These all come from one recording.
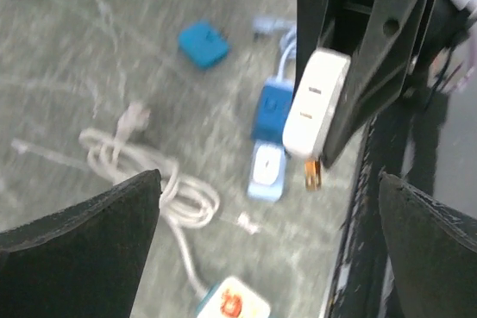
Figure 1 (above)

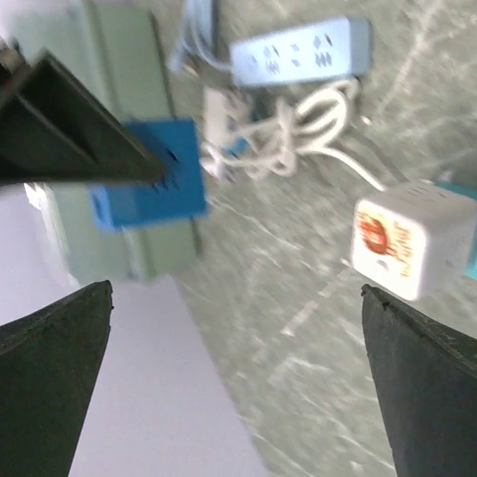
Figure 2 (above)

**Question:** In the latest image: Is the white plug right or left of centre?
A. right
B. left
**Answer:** A. right

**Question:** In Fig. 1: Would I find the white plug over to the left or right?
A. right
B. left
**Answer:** A. right

